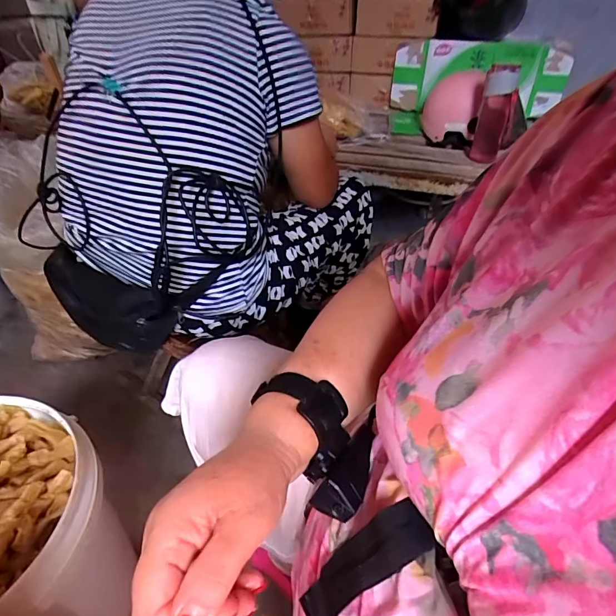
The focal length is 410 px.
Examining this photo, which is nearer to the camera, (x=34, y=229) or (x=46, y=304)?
(x=34, y=229)

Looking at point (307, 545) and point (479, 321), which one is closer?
point (479, 321)

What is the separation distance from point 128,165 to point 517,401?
54.9cm

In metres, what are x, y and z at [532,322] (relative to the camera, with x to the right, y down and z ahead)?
(0.104, 0.007, 0.190)

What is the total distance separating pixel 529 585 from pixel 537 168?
20.0 cm

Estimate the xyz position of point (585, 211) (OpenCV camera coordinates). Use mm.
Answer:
(136, -47, 200)

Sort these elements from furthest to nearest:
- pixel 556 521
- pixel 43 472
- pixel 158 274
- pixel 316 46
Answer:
pixel 316 46 → pixel 158 274 → pixel 43 472 → pixel 556 521

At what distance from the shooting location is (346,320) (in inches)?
13.30

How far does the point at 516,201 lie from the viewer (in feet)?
0.760

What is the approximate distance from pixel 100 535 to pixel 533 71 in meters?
1.722

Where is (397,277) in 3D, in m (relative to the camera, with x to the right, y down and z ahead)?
(0.075, -0.026, 0.343)

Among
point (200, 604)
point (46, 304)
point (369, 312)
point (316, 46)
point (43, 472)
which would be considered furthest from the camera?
point (316, 46)

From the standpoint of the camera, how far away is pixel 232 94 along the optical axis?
21.33 inches

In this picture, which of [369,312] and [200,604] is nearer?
[200,604]

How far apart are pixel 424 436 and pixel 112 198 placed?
548 mm

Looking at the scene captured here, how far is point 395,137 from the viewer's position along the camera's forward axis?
131.3 cm

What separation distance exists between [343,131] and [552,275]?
1.175 m

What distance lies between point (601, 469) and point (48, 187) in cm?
70.8

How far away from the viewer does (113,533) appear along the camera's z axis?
0.695 meters

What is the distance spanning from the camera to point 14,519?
404mm

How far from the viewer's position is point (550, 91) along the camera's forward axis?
4.477 ft

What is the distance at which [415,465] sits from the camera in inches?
8.33

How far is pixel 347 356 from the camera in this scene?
312 mm
